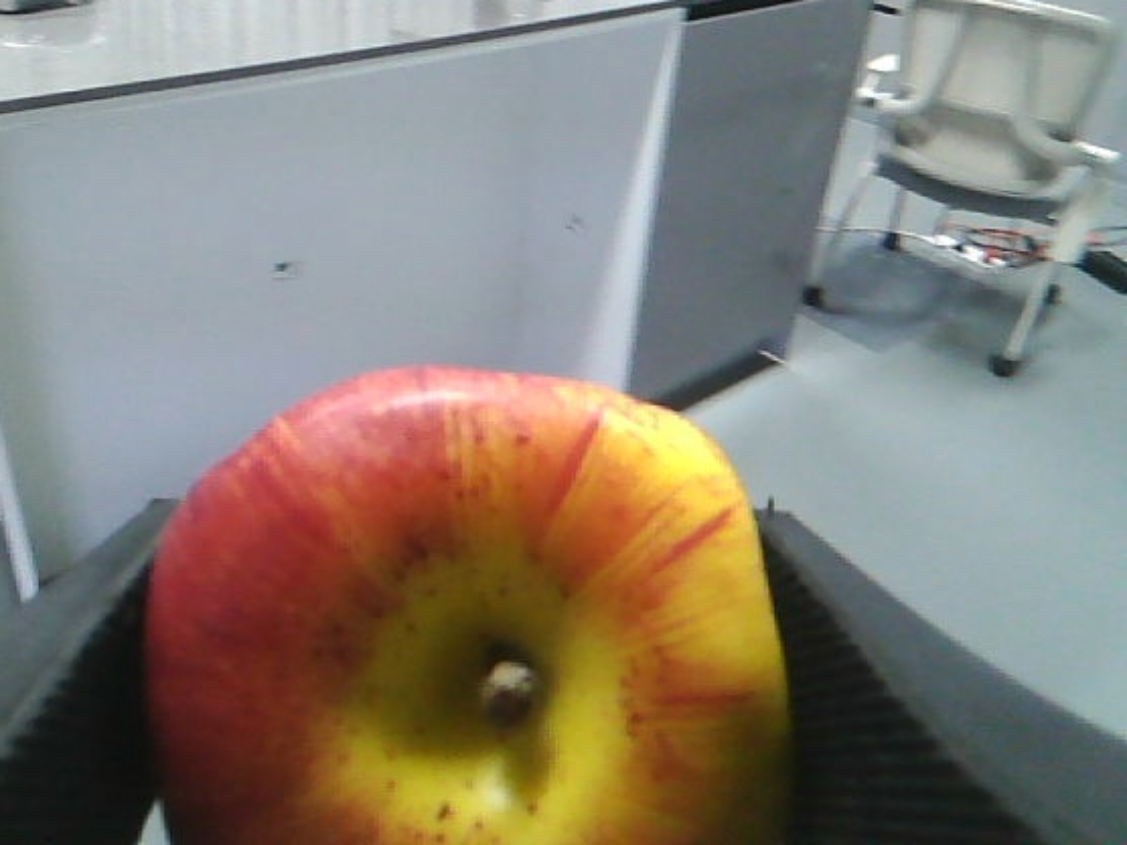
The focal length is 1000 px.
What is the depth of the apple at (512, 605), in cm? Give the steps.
Physical size ~ 6.0 cm
Edges: (148, 605), (769, 605)
Apparent size = 769 - 148 = 621 px
Distance = focal length * physical size / apparent size = 1000 * 6.0 / 621 = 9.7 cm
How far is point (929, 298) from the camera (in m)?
2.801
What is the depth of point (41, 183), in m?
1.144
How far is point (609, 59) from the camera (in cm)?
176.9
